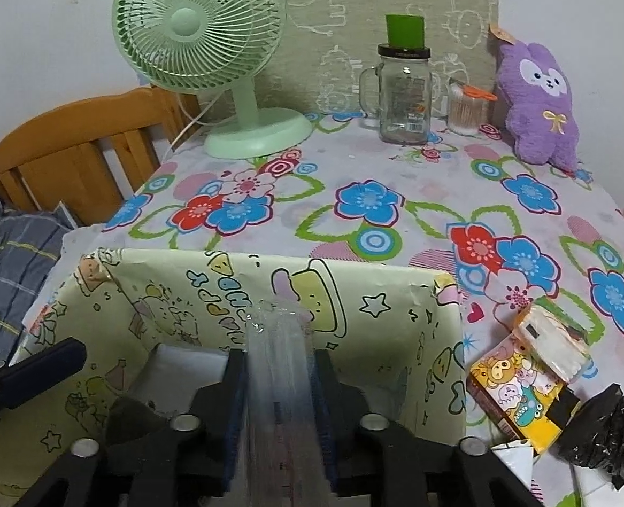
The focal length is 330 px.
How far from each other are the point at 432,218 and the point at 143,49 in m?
0.387

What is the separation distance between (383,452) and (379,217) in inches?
10.85

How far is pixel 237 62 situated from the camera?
338mm

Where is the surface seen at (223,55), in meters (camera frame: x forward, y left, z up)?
(0.324, 0.095, 0.232)

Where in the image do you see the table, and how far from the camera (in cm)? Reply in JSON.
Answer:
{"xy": [386, 178], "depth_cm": 37.8}

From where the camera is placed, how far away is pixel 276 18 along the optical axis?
1.000ft

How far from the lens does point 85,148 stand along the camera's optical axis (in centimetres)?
63.7

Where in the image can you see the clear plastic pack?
[279,391]

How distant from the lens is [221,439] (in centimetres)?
6.7

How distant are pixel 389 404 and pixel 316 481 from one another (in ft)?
0.329

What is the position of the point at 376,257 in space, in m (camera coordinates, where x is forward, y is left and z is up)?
(0.282, -0.056, -0.003)

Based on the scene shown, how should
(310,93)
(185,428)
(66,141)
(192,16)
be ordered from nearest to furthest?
1. (185,428)
2. (192,16)
3. (310,93)
4. (66,141)

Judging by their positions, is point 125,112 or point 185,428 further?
point 125,112

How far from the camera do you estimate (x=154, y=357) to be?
0.685 ft

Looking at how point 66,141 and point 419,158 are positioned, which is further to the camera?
point 66,141

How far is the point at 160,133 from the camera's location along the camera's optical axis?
0.624m

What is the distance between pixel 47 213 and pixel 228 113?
2.039ft

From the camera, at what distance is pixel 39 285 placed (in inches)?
23.05

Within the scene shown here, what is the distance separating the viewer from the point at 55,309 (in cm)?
13.4
